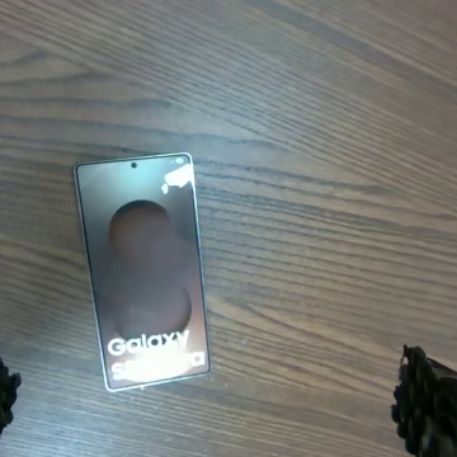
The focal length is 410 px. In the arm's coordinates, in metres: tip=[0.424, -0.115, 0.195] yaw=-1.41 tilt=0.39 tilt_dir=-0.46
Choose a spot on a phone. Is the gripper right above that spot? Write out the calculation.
Phone: pixel (135, 191)
Spot straight below the gripper: (140, 238)
Gap right in the image ≈ -0.004 m
Gap up in the image ≈ 0.032 m
Image right, in the arm's axes = (cos(yaw), sin(yaw)) = (cos(-1.41), sin(-1.41)) = (0.160, -0.987)
Image up, in the arm's axes = (-sin(yaw), cos(yaw)) = (0.987, 0.160)
Move = gap right · image right + gap up · image up = -0.004 · (0.160, -0.987) + 0.032 · (0.987, 0.160) = (0.031, 0.009) m
Goal = tip + move = (0.424, -0.115) + (0.031, 0.009) = (0.455, -0.106) m
Length of the move = √(0.031² + 0.009²) = 0.032 m
Lined up (within 0.02 m)? 0.032 ≥ 0.02, so no
